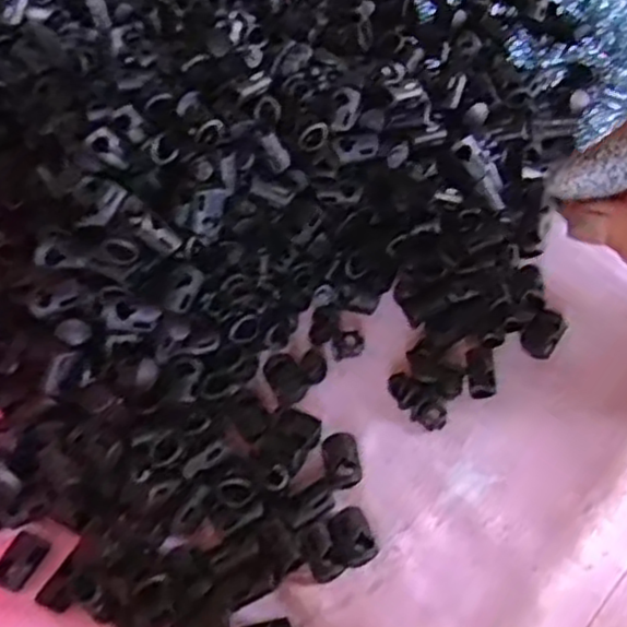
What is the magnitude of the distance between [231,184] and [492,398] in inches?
5.45

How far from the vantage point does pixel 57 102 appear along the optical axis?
0.358 meters

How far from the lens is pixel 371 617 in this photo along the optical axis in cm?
28.1

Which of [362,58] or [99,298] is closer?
[99,298]

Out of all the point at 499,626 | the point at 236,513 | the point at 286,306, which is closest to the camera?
the point at 499,626

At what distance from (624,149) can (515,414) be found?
0.388 feet

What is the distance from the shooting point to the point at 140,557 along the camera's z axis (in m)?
0.298

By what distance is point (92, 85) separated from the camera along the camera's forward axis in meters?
0.351

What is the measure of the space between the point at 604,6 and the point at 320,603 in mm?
312

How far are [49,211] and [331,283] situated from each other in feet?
0.415

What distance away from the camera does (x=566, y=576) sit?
275 mm

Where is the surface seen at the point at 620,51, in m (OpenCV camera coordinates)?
(0.155, -0.132, 0.356)

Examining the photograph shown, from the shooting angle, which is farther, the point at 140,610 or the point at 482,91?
the point at 482,91

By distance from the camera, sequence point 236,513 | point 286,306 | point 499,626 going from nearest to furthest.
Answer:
point 499,626 → point 236,513 → point 286,306

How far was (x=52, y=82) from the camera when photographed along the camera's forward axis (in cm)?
36.5

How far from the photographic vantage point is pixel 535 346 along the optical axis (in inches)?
12.31

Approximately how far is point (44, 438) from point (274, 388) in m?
0.089

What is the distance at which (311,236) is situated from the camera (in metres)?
0.321

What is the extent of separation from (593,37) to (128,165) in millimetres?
234

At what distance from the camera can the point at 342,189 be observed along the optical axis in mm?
326

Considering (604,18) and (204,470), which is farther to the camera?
(604,18)

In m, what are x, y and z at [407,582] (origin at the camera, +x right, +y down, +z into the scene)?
(0.036, 0.097, 0.284)

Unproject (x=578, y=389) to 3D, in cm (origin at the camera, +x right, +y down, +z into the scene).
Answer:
(10.9, 3.1, 30.2)
